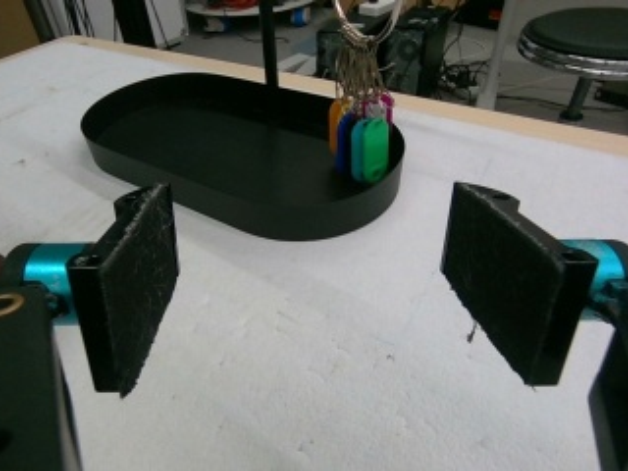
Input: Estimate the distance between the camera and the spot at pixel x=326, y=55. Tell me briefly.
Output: Estimated at 158.1 cm.
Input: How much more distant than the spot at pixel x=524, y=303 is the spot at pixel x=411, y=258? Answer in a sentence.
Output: The spot at pixel x=411, y=258 sits 19.1 cm further back.
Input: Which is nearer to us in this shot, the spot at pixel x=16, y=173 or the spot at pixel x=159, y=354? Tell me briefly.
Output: The spot at pixel x=159, y=354, I think.
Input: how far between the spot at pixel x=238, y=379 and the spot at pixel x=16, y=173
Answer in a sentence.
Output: The distance is about 29.7 cm.
